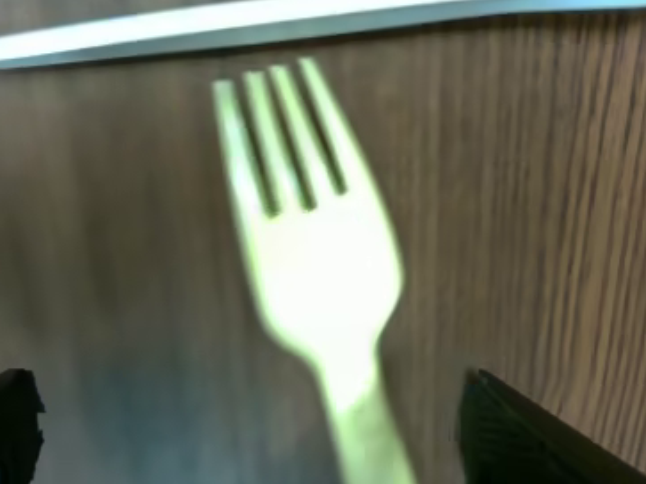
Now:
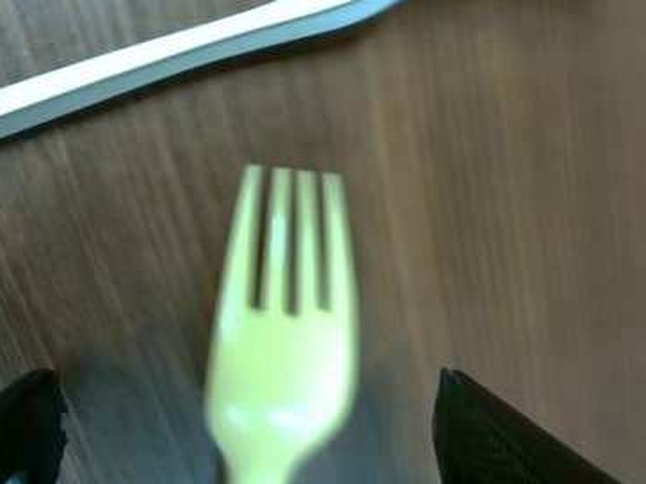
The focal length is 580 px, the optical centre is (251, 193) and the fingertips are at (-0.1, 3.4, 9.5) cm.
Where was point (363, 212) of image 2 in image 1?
[583, 182]
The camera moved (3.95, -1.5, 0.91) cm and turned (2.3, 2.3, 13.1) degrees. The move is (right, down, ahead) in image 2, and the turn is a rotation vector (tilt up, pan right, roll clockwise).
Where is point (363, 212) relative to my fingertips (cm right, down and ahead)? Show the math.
Match in image 1: (583, 182)
Lens distortion: small
Without the rotation = (583, 182) rotated by (-2.3, -2.3, -13.1) degrees = (544, 135)
Disparity in x = 544 − 363 = 181 px
Pixels from centre = 544 − 251 = 293 px
Depth = (focal length × move right − pixels from centre × move ahead) ÷ disparity = (580 × 3.95 − 293 × 0.91) ÷ 181 = (2291 − 266.63) ÷ 181 = 2024.37 ÷ 181 = 11.2 cm
Right of the camera = (x − centre x) × depth ÷ focal length = (363 − 251) × 11.2 ÷ 580 = 2.2 cm
Down from the camera = (y − centre y) × depth ÷ focal length = (212 − 193) × 11.2 ÷ 580 = 0.4 cm
From the fingertips = (right, down, depth) − fingertips = (2.2, 0.4, 11.2) − (-0.1, 3.4, 9.5) = (2.3, -3.0, 1.7) cm
Would closing now pinch that exact spot? no
